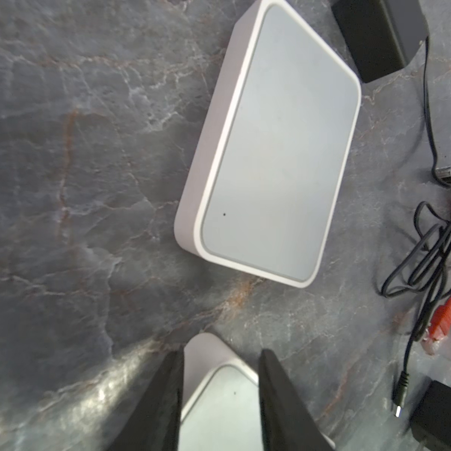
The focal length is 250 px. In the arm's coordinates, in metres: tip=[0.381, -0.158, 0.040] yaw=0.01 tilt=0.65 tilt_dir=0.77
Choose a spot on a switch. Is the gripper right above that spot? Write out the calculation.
Switch: pixel (219, 394)
Spot straight below the gripper: (193, 345)
Error right in the picture ≈ 0.005 m
Error up in the picture ≈ -0.014 m
Picture right, in the arm's axes = (cos(yaw), sin(yaw)) = (cos(0.01), sin(0.01)) = (1.000, 0.010)
Picture up, in the arm's axes = (-sin(yaw), cos(yaw)) = (-0.010, 1.000)
Move = error right * picture right + error up * picture up = 0.005 * (1.000, 0.010) + (-0.014) * (-0.010, 1.000) = (0.005, -0.014) m
Target = tip + move = (0.381, -0.158) + (0.005, -0.014) = (0.386, -0.172) m
Length of the move = sqrt(0.005^2 + (-0.014)^2) = 0.015 m
Lined up (within 0.02 m)? 0.015 < 0.02, so yes
